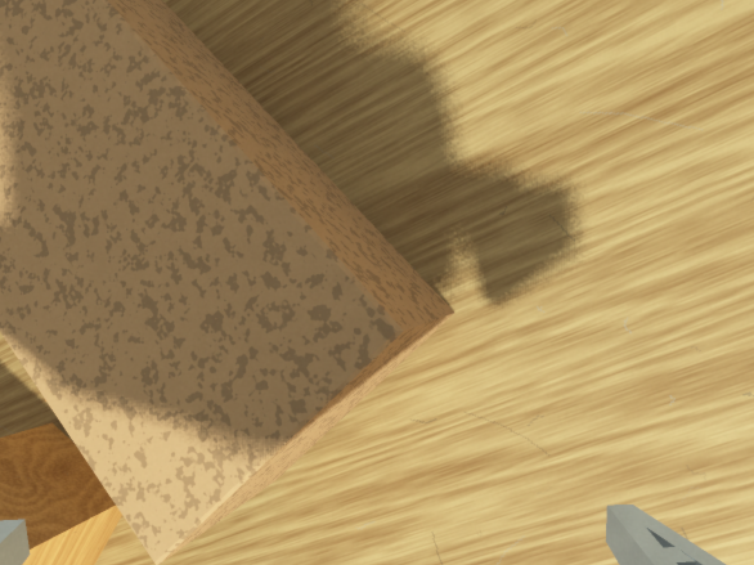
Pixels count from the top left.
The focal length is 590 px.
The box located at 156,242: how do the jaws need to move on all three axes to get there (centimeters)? 3.7 centimeters left, 4.0 centimeters up and 4.0 centimeters forward
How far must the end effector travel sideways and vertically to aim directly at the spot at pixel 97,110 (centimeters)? 5.2 centimeters left and 6.9 centimeters up
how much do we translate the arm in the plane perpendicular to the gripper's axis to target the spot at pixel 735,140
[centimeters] 9.7 centimeters right and 6.2 centimeters up
